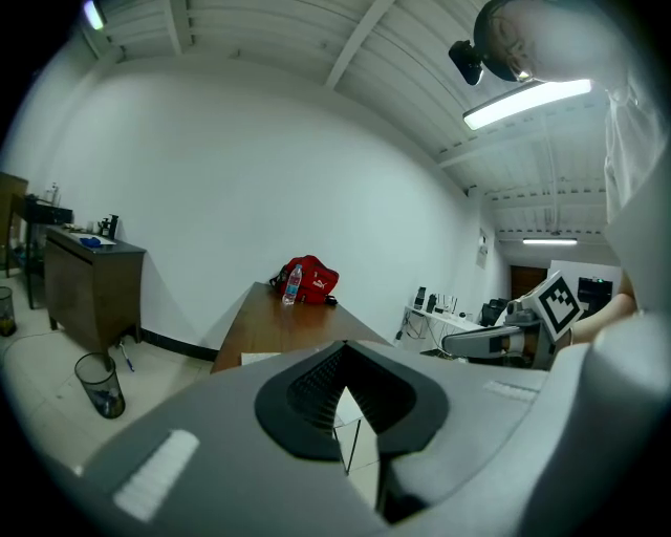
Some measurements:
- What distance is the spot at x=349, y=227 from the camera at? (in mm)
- 1295 mm, roughly.
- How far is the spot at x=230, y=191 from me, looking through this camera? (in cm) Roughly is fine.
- 91 cm or so.
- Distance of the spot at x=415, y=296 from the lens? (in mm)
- The camera is 1717 mm from the spot at x=415, y=296.
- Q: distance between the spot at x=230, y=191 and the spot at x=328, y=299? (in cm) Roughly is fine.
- roughly 102 cm
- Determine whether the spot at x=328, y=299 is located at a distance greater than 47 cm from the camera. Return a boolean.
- true
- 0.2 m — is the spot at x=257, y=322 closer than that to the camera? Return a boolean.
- false
